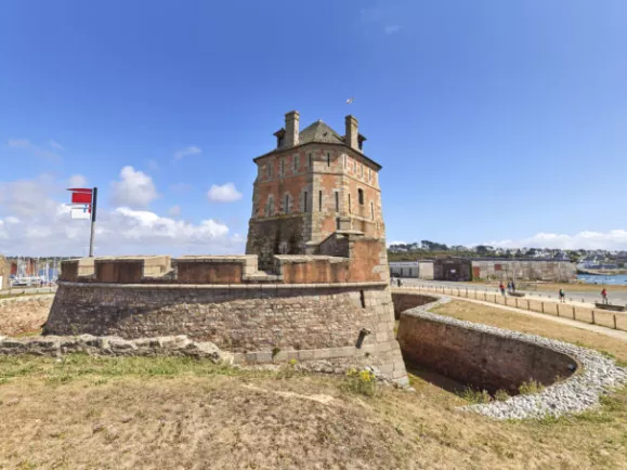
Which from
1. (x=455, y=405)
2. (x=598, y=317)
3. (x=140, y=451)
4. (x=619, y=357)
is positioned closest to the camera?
(x=140, y=451)

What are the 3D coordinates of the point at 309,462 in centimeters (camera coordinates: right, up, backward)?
(-5, -314, -416)

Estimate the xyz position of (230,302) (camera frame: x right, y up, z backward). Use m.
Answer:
(-2.84, -2.32, -10.49)

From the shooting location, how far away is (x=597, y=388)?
746 centimetres

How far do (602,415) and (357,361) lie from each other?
659cm

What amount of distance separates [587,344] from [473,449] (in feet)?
33.5

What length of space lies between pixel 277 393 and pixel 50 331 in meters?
11.1

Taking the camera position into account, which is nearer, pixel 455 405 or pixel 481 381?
pixel 455 405

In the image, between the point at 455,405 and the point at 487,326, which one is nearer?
the point at 455,405

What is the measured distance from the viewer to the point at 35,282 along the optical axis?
170ft

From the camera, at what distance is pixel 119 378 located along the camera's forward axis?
6827 millimetres

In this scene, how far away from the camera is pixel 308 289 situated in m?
11.0

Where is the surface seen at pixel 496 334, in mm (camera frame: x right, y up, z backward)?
(8060, -4340, -12892)

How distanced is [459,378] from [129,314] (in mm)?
14376

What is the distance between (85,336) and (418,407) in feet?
31.0

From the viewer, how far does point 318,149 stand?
17.5m

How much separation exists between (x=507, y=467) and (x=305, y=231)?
1370 cm

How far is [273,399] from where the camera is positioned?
19.4 feet

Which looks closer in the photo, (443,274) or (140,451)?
(140,451)

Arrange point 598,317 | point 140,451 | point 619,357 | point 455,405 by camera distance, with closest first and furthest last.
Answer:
point 140,451 < point 455,405 < point 619,357 < point 598,317

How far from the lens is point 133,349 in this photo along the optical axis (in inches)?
345

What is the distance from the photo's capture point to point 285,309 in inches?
417

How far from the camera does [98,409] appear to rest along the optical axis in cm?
533
